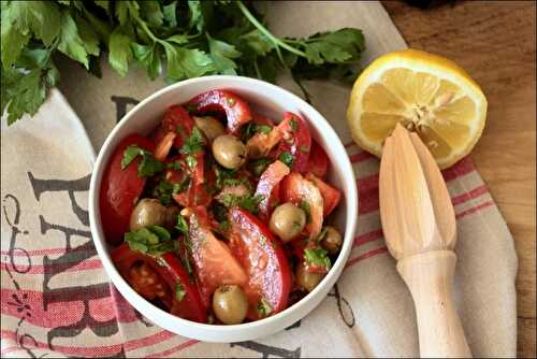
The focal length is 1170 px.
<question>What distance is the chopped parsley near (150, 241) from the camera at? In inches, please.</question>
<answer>21.9</answer>
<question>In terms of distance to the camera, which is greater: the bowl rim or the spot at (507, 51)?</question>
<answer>spot at (507, 51)</answer>
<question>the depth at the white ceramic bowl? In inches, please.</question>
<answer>23.7</answer>
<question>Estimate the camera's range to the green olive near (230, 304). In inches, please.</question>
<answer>21.6</answer>
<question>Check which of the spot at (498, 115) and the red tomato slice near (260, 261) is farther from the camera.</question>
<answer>spot at (498, 115)</answer>
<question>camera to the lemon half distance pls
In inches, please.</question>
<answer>23.6</answer>
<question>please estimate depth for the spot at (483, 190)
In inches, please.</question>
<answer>24.6</answer>
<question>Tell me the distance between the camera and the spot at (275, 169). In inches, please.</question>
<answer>22.4</answer>
